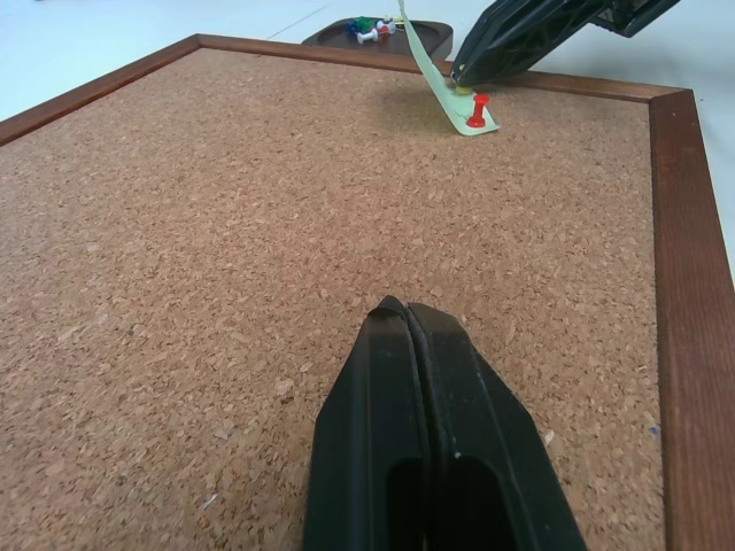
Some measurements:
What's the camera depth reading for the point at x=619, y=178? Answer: 0.163m.
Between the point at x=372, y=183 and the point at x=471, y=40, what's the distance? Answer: 0.103m.
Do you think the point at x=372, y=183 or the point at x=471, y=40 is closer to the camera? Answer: The point at x=372, y=183.
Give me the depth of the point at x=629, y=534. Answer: 0.080m.
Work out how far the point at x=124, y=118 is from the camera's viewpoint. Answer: 0.213m.
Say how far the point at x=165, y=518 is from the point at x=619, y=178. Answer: 0.172m.
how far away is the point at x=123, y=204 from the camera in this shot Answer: 0.160m.
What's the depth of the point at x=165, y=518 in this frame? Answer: 0.084m.
